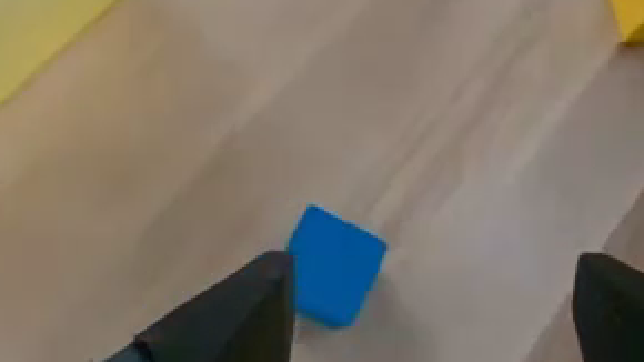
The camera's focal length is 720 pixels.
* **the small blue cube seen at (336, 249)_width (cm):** 2.8
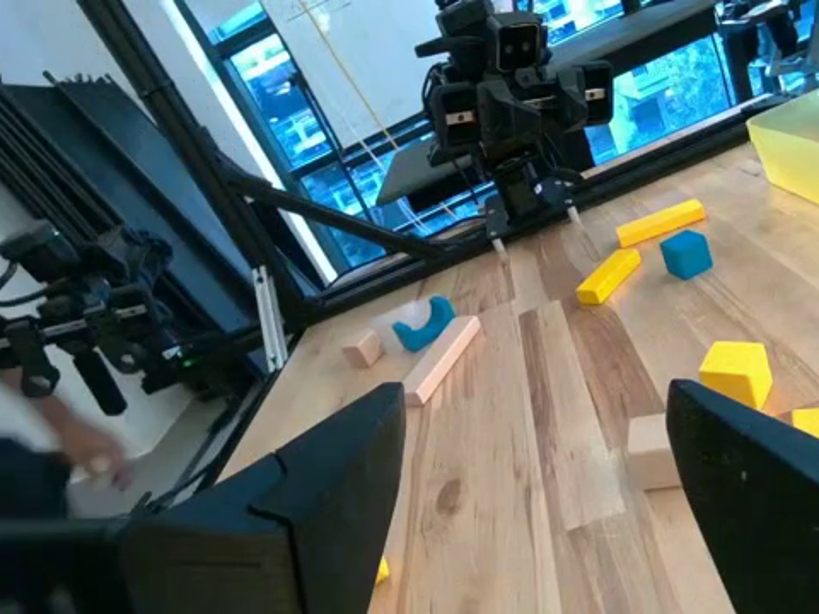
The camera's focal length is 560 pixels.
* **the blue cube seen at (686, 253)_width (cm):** 3.8
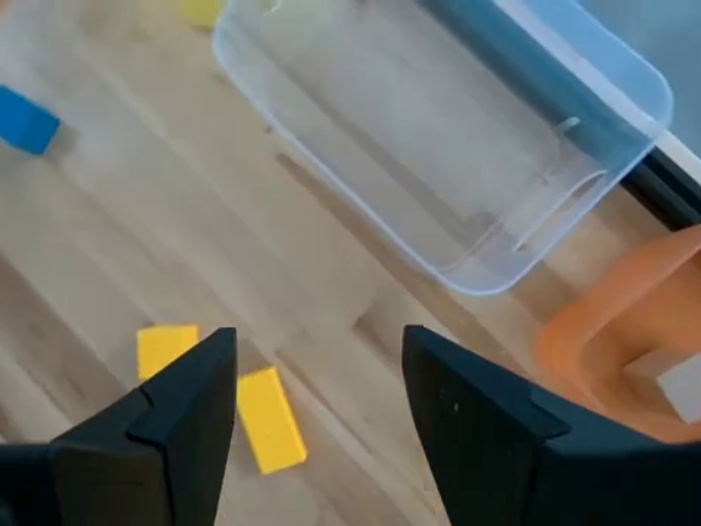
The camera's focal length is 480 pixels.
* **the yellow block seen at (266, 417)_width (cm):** 3.0
